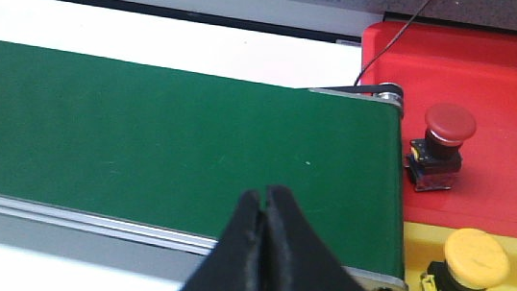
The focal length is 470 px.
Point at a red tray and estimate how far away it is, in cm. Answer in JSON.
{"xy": [509, 79], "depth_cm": 52.3}
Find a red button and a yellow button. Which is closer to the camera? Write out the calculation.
Red button: pixel (452, 124), depth: about 36.7 cm
Yellow button: pixel (478, 261), depth: about 28.5 cm
Compare the depths: 28.5 < 36.7
Closer to the camera: yellow button
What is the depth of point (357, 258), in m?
0.29
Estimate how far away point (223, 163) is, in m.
0.34
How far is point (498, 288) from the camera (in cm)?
35.4
